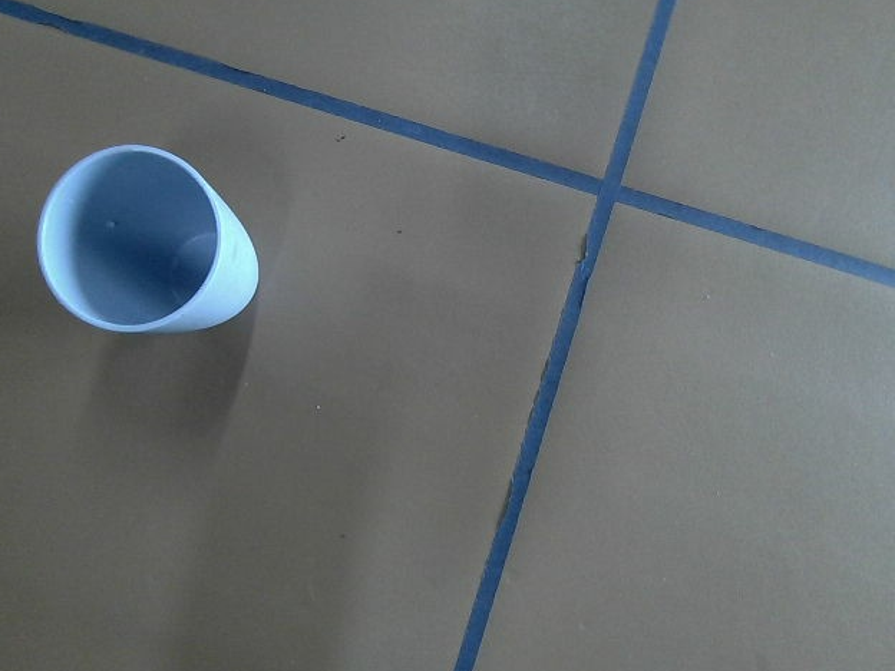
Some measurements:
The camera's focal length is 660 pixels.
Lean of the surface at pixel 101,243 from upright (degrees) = 3
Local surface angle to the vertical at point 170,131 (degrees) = 90
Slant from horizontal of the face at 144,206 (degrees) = 84
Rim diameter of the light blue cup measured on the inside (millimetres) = 74
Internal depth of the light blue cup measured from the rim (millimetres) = 102
